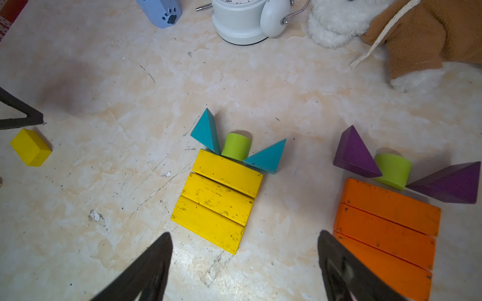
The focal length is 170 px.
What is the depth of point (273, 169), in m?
0.192
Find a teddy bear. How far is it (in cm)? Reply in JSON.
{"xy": [429, 32], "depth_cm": 18.1}
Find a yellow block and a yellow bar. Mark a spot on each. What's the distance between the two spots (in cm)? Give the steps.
Yellow block: at (213, 227), depth: about 20.1 cm
Yellow bar: at (220, 199), depth: about 20.8 cm
Gap across the image: about 3.0 cm
Depth gap = 20.8 - 20.1 = 0.7 cm
Distance = sqrt(gap across the image^2 + depth gap^2) = sqrt(3.0^2 + 0.7^2) = 3.1 cm
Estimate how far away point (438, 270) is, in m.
0.174
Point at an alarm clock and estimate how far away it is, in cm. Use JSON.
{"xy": [246, 21], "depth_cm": 23.6}
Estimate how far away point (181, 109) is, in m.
0.261
